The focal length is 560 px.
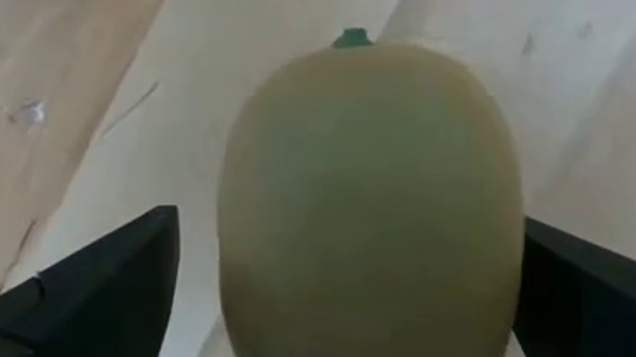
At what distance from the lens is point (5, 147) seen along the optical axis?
0.395ft

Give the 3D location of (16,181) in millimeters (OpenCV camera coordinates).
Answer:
(-69, 1, 122)

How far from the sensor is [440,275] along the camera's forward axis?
0.085 m

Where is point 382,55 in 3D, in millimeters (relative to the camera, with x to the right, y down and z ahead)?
(10, -20, 90)

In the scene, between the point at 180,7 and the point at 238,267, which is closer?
the point at 238,267

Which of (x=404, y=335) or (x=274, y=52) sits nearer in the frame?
(x=404, y=335)

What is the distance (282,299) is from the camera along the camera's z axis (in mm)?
87

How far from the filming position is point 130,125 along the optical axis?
0.397ft

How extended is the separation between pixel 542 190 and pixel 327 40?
0.196 feet

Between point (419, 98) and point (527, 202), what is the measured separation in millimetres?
57

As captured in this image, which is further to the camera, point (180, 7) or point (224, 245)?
point (180, 7)

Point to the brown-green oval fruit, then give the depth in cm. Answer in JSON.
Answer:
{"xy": [370, 233], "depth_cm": 8.4}

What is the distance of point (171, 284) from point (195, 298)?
0.030 m

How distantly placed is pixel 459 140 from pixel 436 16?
4.6 centimetres

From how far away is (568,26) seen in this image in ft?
0.401

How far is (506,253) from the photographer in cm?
8.8

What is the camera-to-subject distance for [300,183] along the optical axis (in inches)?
3.32

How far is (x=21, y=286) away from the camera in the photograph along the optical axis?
0.071 meters
